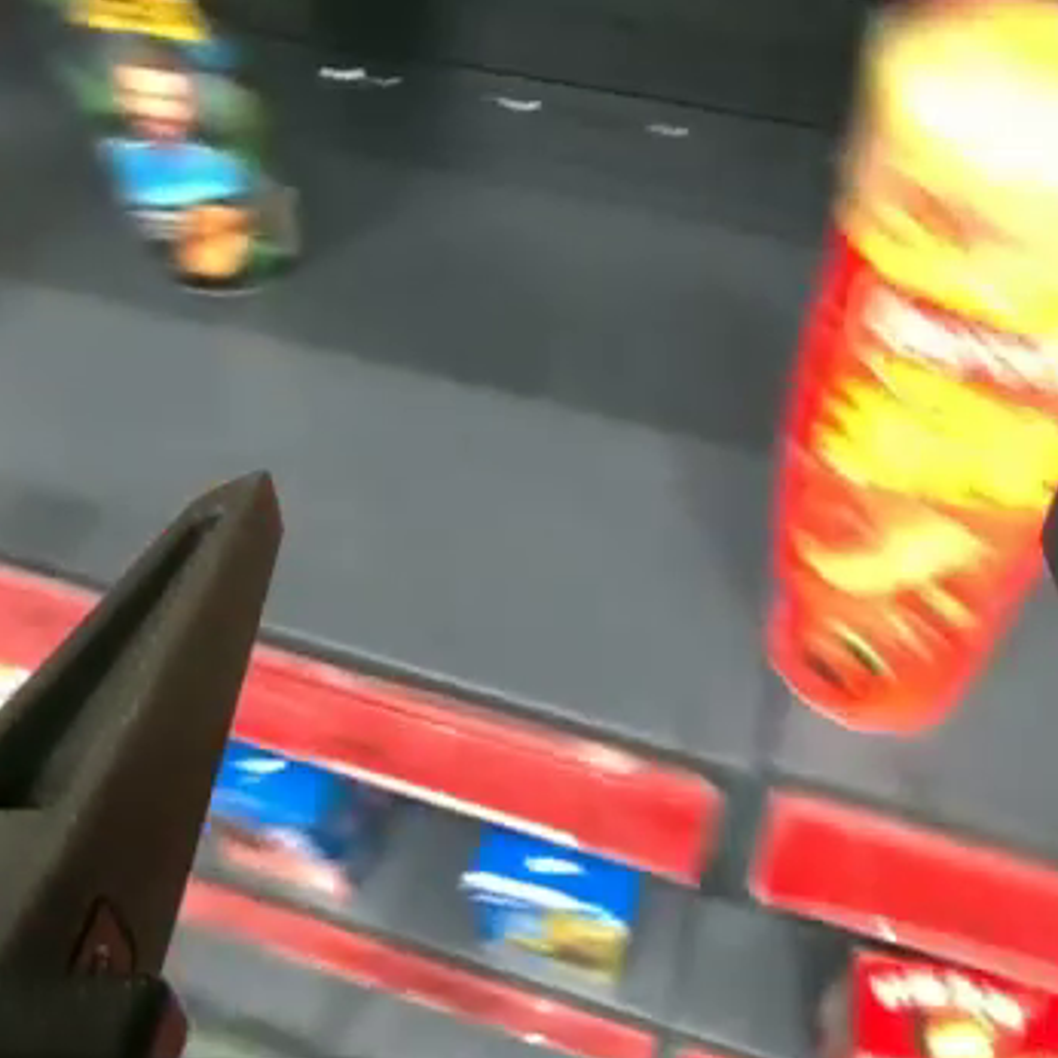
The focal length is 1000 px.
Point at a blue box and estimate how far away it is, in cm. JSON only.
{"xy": [551, 894], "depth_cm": 55.7}
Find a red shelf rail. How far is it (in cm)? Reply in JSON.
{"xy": [579, 790], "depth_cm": 35.1}
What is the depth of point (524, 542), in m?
0.384
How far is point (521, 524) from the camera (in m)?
0.389
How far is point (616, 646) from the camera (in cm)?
36.2
